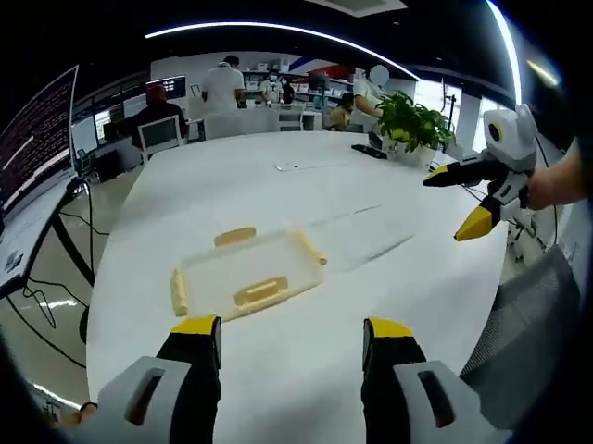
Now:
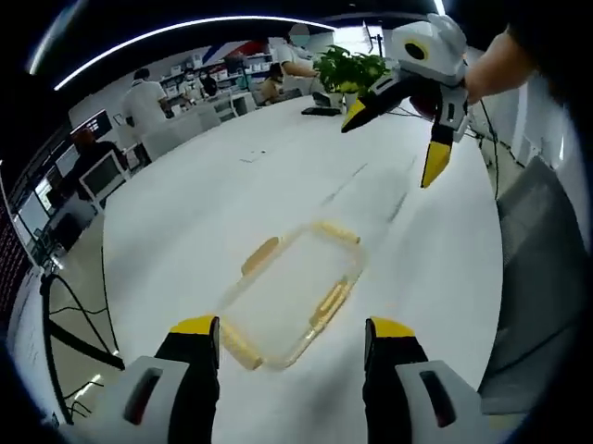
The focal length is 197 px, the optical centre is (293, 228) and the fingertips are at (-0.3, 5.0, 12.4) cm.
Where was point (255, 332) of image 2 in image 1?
[196, 291]
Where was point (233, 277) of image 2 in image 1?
[208, 248]
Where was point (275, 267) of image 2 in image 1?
[241, 255]
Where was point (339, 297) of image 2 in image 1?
[273, 294]
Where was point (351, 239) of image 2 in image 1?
[315, 256]
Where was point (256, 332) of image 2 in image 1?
[195, 293]
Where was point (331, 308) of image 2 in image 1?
[260, 299]
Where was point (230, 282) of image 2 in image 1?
[201, 248]
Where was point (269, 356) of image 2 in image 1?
[196, 313]
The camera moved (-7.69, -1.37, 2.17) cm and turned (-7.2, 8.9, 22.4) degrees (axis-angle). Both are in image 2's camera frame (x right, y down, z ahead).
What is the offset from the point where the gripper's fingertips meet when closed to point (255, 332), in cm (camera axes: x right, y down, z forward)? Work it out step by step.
Match in image 1: (196, 291)
Lens distortion: significant, but it mostly cancels in the depth
Without the rotation = (196, 291) rotated by (7.2, -8.9, -22.4) degrees = (190, 308)
Shift in x = 190 - 255 = -65 px
Pixels from centre = 190 - 293 = -103 px
Depth = (focal length * move right - pixels from centre * move ahead) / shift = (197 * (-7.69) - (-103) * 2.17) / (-65) = (-1514.93 - (-223.51)) / (-65) = -1291.42 / (-65) = 19.9 cm
Right of the camera ≈ -4.3 cm
Down from the camera ≈ 11.8 cm
From the fingertips = (right, down, depth) - fingertips = (-4.3, 11.8, 19.9) - (-0.3, 5.0, 12.4) = (-4.0, 6.8, 7.5) cm
If I closed now, would that point be between the fingertips? no
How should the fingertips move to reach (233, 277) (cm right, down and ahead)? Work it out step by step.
Match in image 1: (208, 248)
Lens distortion: small
Without the rotation = (208, 248) rotated by (7.2, -8.9, -22.4) degrees = (182, 263)
Shift in x = 182 - 233 = -51 px
Pixels from centre = 182 - 293 = -111 px
Depth = (focal length * move right - pixels from centre * move ahead) / shift = (197 * (-7.69) - (-111) * 2.17) / (-51) = (-1514.93 - (-240.87)) / (-51) = -1274.06 / (-51) = 25.0 cm
Right of the camera ≈ -8.0 cm
Down from the camera ≈ 6.6 cm
From the fingertips = (right, down, depth) - fingertips = (-8.0, 6.6, 25.0) - (-0.3, 5.0, 12.4) = (-7.7, 1.6, 12.6) cm
If I closed now, would that point be between the fingertips? no
